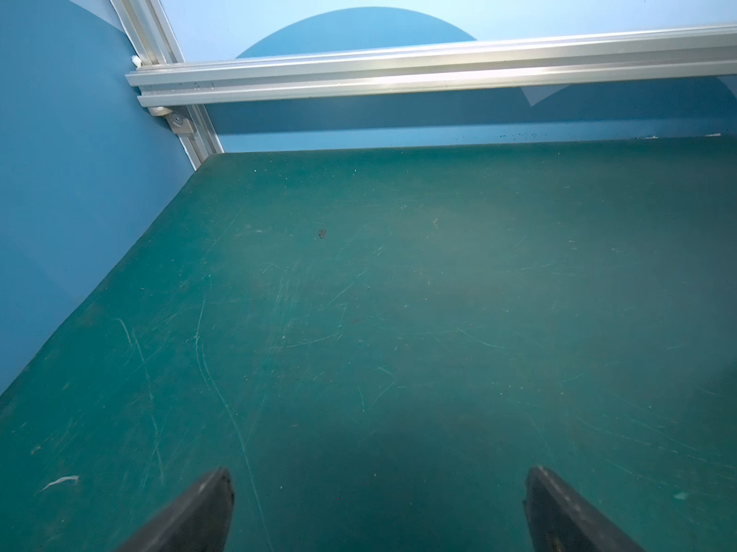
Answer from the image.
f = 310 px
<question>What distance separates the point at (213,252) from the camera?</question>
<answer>27.9 centimetres.</answer>
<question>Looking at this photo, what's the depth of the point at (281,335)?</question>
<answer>21.0 centimetres.</answer>
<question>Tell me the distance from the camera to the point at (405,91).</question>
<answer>32.0 centimetres.</answer>
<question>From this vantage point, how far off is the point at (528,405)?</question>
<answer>16.1 centimetres.</answer>
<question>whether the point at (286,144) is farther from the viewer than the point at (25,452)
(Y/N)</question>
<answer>Y.</answer>
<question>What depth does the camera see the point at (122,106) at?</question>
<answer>33.8 centimetres.</answer>
